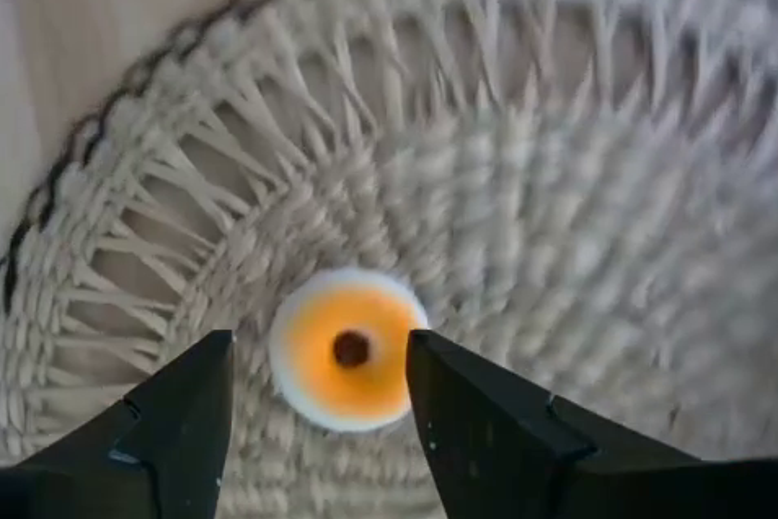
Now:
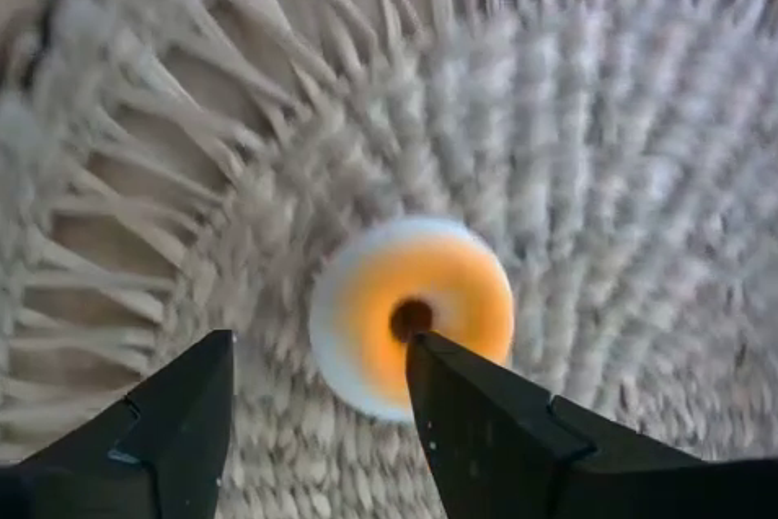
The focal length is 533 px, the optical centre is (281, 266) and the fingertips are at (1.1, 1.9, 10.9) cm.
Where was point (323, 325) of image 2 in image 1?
[280, 350]
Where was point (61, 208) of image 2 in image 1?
[100, 246]
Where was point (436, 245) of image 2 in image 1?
[370, 292]
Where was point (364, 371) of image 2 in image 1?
[313, 389]
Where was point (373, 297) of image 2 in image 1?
[319, 329]
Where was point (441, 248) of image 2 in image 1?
[374, 295]
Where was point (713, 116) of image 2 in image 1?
[636, 202]
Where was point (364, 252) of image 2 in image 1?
[312, 293]
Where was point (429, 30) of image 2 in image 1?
[383, 128]
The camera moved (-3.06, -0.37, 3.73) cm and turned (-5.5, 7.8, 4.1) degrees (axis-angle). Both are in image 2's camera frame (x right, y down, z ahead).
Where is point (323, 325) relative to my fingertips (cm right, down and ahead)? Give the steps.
Match in image 1: (280, 350)
Lens distortion: small
With the camera's turn undone = (280, 350) rotated by (5.5, -7.8, -4.1) degrees = (212, 301)
Parallax in x = 212 − 323 = -111 px
Pixels from centre = 212 − 281 = -69 px
Depth = (focal length × move right − pixels from centre × move ahead) ÷ parallax = (533 × (-3.06) − (-69) × 3.73) ÷ (-111) = (-1630.98 − (-257.37)) ÷ (-111) = -1373.61 ÷ (-111) = 12.4 cm
Right of the camera = (x − centre x) × depth ÷ focal length = (323 − 281) × 12.4 ÷ 533 = 1.0 cm
Down from the camera = (y − centre y) × depth ÷ focal length = (325 − 266) × 12.4 ÷ 533 = 1.4 cm
From the fingertips = (right, down, depth) − fingertips = (1.0, 1.4, 12.4) − (1.1, 1.9, 10.9) = (-0.1, -0.5, 1.5) cm
Would closing now pinch that exact spot? maybe
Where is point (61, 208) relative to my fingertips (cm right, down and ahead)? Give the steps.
Match in image 1: (100, 246)
Lens distortion: small
With the camera's turn undone = (100, 246) rotated by (5.5, -7.8, -4.1) degrees = (10, 208)
Parallax in x = 10 − 61 = -51 px
Pixels from centre = 10 − 281 = -271 px
Depth = (focal length × move right − pixels from centre × move ahead) ÷ parallax = (533 × (-3.06) − (-271) × 3.73) ÷ (-51) = (-1630.98 − (-1010.83)) ÷ (-51) = -620.15 ÷ (-51) = 12.2 cm
Right of the camera = (x − centre x) × depth ÷ focal length = (61 − 281) × 12.2 ÷ 533 = -5.0 cm
Down from the camera = (y − centre y) × depth ÷ focal length = (208 − 266) × 12.2 ÷ 533 = -1.3 cm
From the fingertips = (right, down, depth) − fingertips = (-5.0, -1.3, 12.2) − (1.1, 1.9, 10.9) = (-6.1, -3.2, 1.3) cm
Would closing now pinch that exact spot? no
